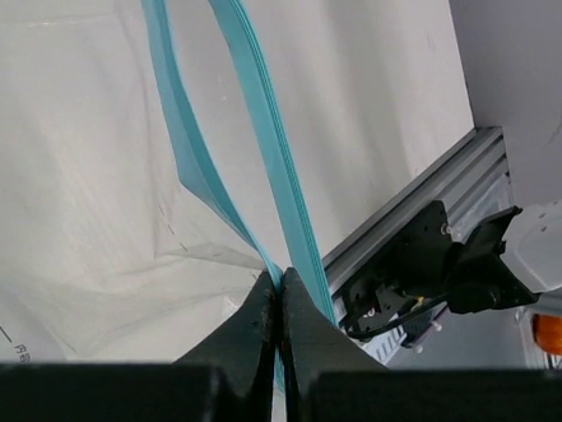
1. Estimate depth: the point at (319,357).
3.3 inches from the camera.
2. Estimate depth: the point at (38,38).
11.4 inches from the camera.
3. Estimate depth: the point at (329,22).
18.3 inches from the camera.
4. Estimate depth: the point at (258,18).
15.9 inches from the camera.
